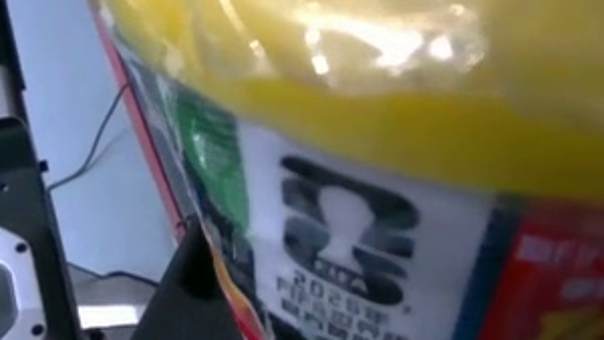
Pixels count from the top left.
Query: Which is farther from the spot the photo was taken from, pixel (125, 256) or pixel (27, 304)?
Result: pixel (125, 256)
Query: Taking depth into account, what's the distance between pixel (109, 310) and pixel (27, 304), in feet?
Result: approximately 2ft
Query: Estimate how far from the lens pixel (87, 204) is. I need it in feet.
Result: approximately 4ft
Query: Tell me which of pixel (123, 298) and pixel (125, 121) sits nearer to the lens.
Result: pixel (123, 298)
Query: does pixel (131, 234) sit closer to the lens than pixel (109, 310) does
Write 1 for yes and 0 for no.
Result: 0
